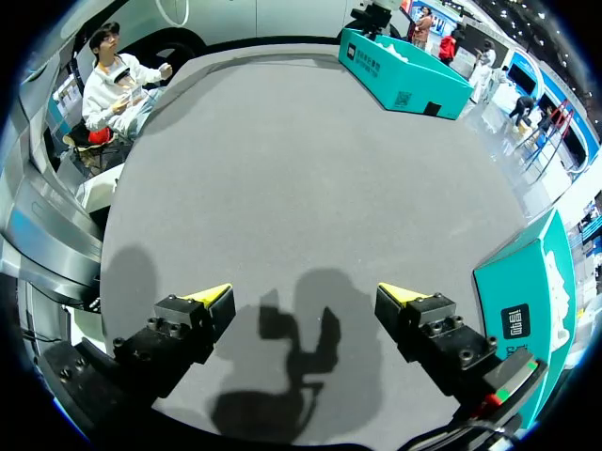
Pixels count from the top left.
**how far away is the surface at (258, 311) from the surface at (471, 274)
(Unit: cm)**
32.8

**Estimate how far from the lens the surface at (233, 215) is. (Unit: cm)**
25.7

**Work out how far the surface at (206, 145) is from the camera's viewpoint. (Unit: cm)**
31.6

